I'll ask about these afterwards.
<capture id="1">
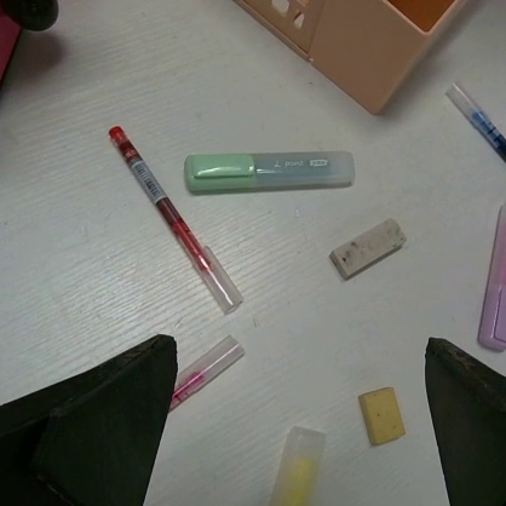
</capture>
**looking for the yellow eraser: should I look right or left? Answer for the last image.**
Right

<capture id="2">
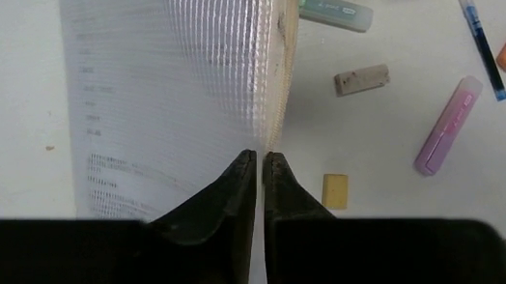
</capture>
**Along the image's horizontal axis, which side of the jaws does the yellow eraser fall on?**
Right

